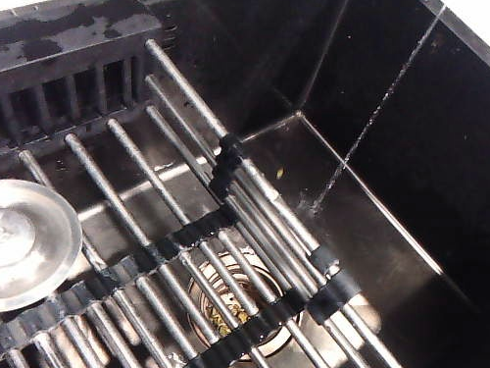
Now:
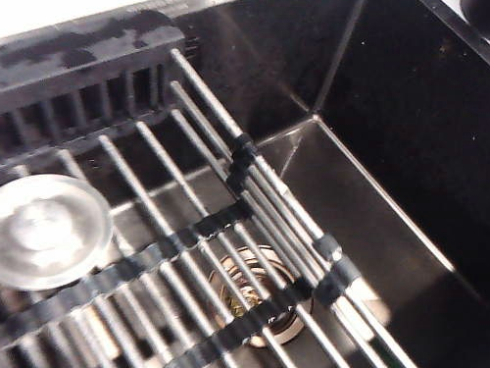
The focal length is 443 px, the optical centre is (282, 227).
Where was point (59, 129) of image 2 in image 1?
[19, 128]
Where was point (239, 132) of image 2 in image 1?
[224, 133]
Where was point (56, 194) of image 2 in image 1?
[16, 202]
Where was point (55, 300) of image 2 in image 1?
[16, 324]
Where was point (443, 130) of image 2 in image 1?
[433, 128]
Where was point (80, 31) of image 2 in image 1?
[43, 18]
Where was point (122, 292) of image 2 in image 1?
[93, 312]
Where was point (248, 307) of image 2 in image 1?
[233, 321]
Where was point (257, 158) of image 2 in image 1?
[244, 161]
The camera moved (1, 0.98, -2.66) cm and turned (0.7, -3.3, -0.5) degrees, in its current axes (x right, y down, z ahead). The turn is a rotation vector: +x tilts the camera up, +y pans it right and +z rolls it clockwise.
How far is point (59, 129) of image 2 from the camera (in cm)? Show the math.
Same point in image 1: (19, 128)
Lens distortion: small
Corrected for the turn = (19, 128) rotated by (-0.7, 3.3, 0.5) degrees = (54, 135)
Shift in y = 135 - 129 = 6 px, too small to triangulate
Estimated depth ≈ 32.7 cm
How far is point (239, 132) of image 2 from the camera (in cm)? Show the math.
Same point in image 1: (224, 133)
Lens distortion: small
Corrected for the turn = (224, 133) rotated by (-0.7, 3.3, 0.5) degrees = (251, 139)
Shift in x = 251 - 239 = 12 px
Pixels from centre = 251 - 282 = -31 px
Depth = (focal length * move right - pixels from centre * move ahead) / shift = (443 * 1 - (-31) * (-2.66)) / 12 = (443 - 82.46) / 12 = 360.54 / 12 = 30.0 cm
